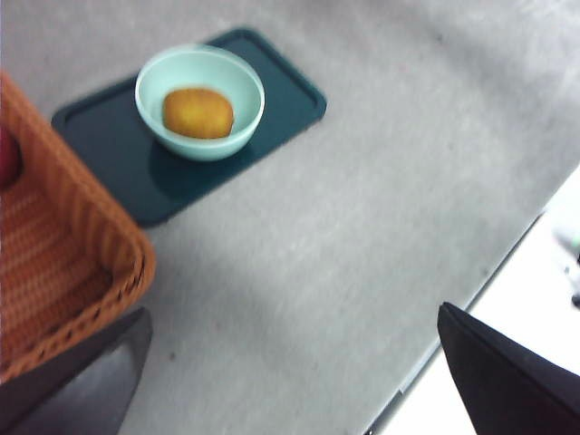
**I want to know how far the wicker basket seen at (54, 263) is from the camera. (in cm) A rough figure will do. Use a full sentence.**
The range from the camera to the wicker basket seen at (54, 263) is 35 cm.

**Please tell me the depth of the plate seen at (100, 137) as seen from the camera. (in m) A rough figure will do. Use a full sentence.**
Measured from the camera, the plate seen at (100, 137) is 0.42 m away.

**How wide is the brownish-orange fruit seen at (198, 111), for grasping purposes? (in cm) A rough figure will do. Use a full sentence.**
The real-world width of the brownish-orange fruit seen at (198, 111) is close to 7 cm.

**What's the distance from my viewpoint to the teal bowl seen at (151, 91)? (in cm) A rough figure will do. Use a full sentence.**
The range from the camera to the teal bowl seen at (151, 91) is 41 cm.

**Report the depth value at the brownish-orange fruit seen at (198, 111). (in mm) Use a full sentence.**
From the lens, the brownish-orange fruit seen at (198, 111) is about 399 mm away.

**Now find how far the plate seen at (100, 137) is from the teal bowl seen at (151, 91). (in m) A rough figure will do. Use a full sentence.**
From the teal bowl seen at (151, 91) to the plate seen at (100, 137) it is 0.07 m.

